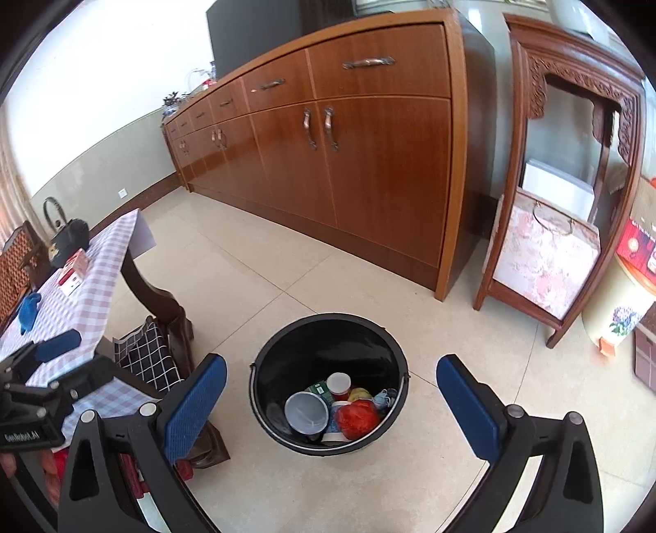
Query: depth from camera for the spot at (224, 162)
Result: Roughly 46.2 inches from the viewpoint.
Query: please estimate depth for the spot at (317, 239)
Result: Looks like 40.7 inches.
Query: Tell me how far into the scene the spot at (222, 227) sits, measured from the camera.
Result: Estimated at 50.7 inches.
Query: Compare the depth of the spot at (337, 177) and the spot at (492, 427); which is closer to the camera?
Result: The spot at (492, 427) is closer.
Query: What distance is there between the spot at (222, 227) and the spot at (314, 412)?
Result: roughly 45.6 inches
